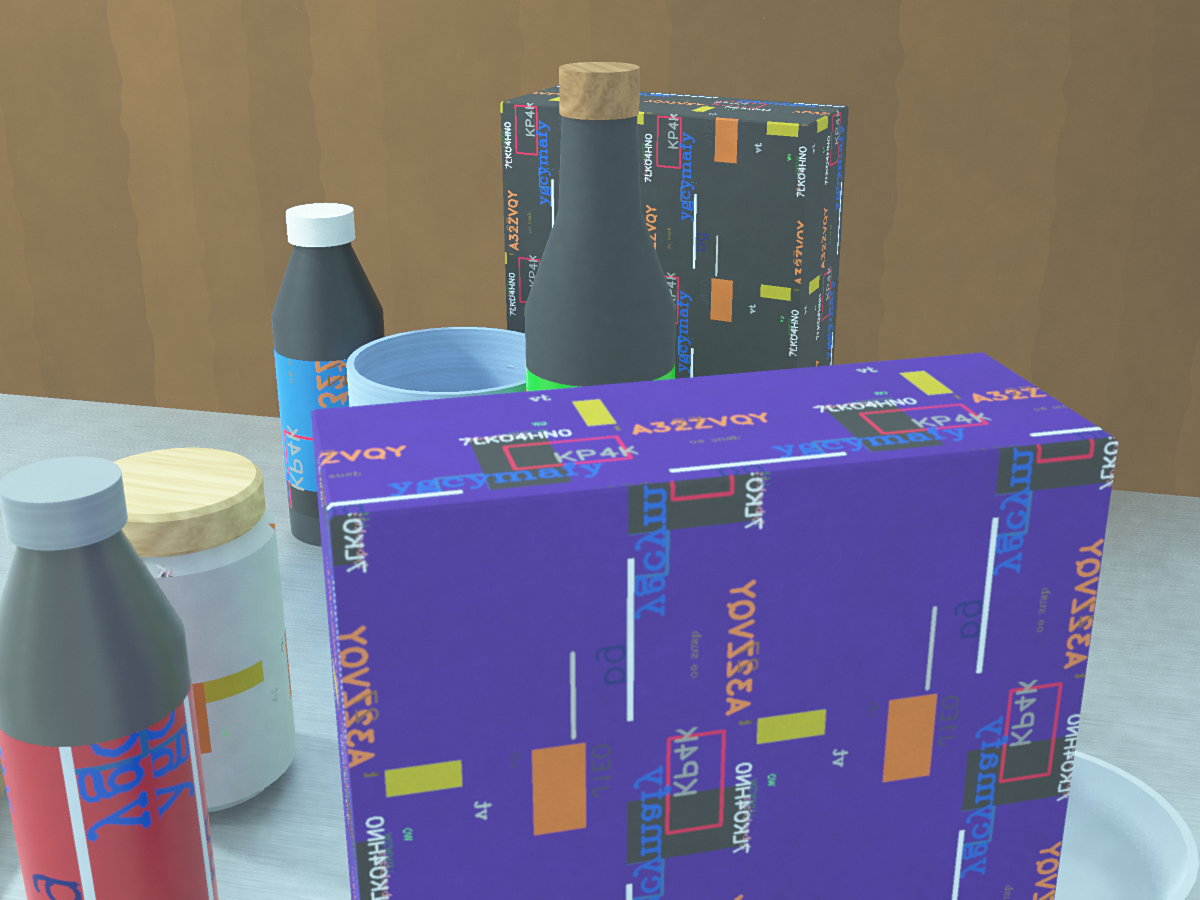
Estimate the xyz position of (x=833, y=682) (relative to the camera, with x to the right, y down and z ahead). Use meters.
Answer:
(0.049, 0.049, 0.308)

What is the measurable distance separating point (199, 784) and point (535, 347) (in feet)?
0.74

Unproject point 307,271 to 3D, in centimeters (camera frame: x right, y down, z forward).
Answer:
(-13.1, -8.0, 65.7)

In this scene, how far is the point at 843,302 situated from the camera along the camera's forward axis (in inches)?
39.53

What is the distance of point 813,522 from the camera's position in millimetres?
292

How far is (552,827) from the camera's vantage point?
0.999ft

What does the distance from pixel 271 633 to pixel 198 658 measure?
28mm

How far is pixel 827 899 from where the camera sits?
1.082ft

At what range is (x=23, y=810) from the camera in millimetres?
389

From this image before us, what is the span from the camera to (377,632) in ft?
0.91

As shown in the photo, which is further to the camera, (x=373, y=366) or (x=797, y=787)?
(x=373, y=366)

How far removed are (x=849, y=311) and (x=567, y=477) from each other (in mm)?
749

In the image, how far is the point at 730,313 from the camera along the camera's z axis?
2.172ft

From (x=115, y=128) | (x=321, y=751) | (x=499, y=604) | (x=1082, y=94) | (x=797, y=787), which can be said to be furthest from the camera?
(x=115, y=128)

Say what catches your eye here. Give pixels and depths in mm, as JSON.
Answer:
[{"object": "bottle", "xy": [95, 700], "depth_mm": 373}]

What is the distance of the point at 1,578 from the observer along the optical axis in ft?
2.19

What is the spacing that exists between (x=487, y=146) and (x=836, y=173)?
0.41 meters

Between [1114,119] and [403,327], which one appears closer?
[1114,119]
